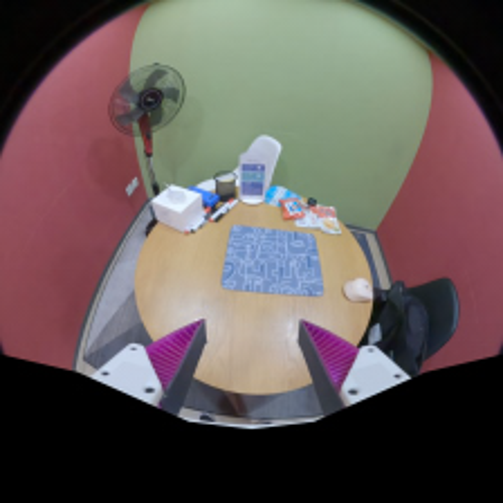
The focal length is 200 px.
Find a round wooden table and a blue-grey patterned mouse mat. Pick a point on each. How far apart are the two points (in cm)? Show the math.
Round wooden table: at (191, 304), depth ≈ 49.2 cm
Blue-grey patterned mouse mat: at (275, 261), depth ≈ 60.3 cm
Difference across the image ≈ 25.4 cm
Depth difference = 60.3 − 49.2 = 11.1 cm
Total distance = √(difference across the image² + depth difference²) = √(25.4² + 11.1²) = 27.7 cm
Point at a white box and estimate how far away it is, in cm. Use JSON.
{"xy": [183, 212], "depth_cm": 59.1}
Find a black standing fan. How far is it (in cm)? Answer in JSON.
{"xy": [149, 99], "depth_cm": 63.7}
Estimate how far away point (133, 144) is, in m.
1.266
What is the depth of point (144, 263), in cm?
55.2
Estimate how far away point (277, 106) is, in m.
1.064
